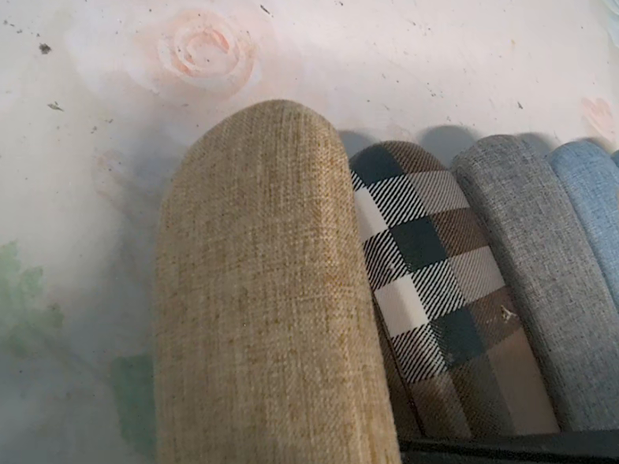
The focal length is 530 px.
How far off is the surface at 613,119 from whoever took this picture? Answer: 36.8 cm
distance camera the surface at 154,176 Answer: 18.8 cm
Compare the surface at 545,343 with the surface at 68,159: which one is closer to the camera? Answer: the surface at 68,159
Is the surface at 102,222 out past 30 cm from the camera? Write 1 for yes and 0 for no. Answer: 0
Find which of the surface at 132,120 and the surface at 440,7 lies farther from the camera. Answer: the surface at 440,7
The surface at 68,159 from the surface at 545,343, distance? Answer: 18.5 cm
